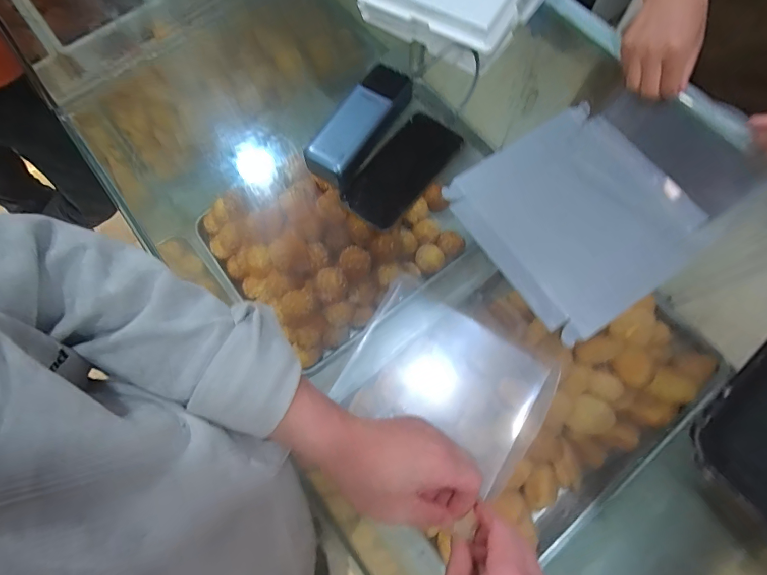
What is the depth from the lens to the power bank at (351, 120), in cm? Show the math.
Edge pixels: (398, 71), (319, 177)
True size parallel to the image plane: about 15.1 cm
Size in the image = sqrt((398 - 319)^2 + (177 - 71)^2) = 132 px
Focal length: about 400 px
Distance from the camera = focal length * true size / size in the image = 400 * 15.1 / 132 = 45.8 cm
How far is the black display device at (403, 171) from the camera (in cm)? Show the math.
Edge pixels: (444, 125), (361, 218)
True size parallel to the image plane: about 14.6 cm
Size in the image = sqrt((444 - 361)^2 + (218 - 125)^2) = 125 px
Distance from the camera = focal length * true size / size in the image = 400 * 14.6 / 125 = 46.7 cm
